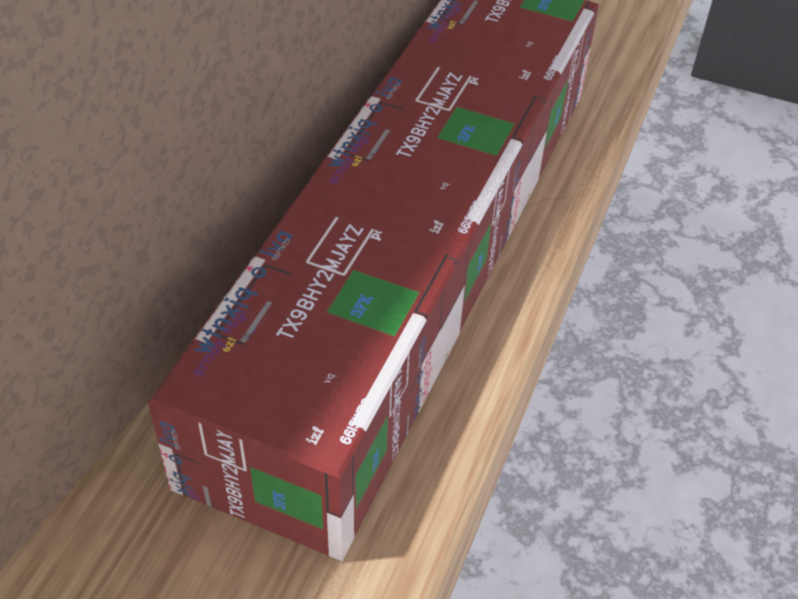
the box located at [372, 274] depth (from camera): 25 cm.
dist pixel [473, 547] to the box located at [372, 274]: 90 cm.
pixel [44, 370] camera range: 22 cm.
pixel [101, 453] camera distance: 25 cm.
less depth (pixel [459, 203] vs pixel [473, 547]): Pixel [459, 203].
